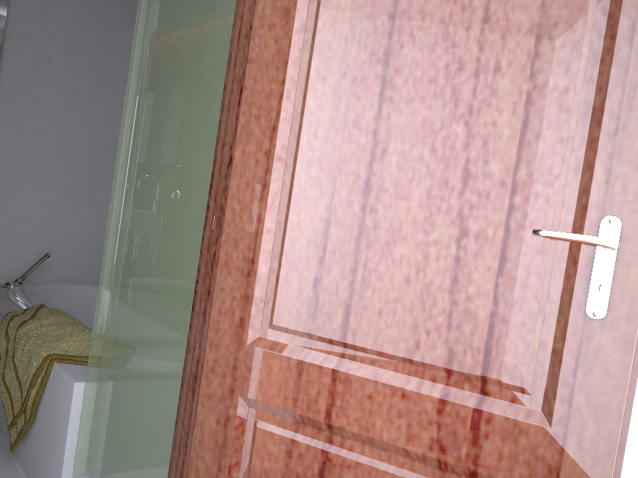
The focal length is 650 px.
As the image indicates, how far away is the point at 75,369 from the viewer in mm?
2112

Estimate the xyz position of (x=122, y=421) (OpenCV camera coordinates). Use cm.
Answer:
(-54, 51, 181)

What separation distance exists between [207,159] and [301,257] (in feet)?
1.87

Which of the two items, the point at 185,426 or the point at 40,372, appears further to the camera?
the point at 40,372

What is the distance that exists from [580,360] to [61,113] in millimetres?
3295

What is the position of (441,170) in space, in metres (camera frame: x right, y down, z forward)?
(0.18, -0.10, 0.98)

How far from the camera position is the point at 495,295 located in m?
0.94

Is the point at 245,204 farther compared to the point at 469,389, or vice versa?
the point at 245,204

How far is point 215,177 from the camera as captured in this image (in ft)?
4.07

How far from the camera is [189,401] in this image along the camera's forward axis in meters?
1.24

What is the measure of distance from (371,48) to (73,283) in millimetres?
2962

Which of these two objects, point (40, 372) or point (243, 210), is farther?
point (40, 372)

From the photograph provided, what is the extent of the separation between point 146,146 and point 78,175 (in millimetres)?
1964

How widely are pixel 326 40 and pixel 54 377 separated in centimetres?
158

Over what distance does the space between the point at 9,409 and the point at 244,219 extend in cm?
171

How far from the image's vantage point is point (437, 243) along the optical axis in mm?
980

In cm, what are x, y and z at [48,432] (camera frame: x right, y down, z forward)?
(-89, 63, 213)

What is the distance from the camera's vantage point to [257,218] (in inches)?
44.3

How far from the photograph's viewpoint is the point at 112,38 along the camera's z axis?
3.65 m

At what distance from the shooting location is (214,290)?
116 cm

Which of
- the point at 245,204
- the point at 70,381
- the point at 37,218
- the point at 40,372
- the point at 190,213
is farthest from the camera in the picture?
the point at 37,218

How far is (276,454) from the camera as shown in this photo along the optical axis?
1.10 metres

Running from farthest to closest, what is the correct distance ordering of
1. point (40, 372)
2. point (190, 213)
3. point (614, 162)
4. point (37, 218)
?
1. point (37, 218)
2. point (40, 372)
3. point (190, 213)
4. point (614, 162)
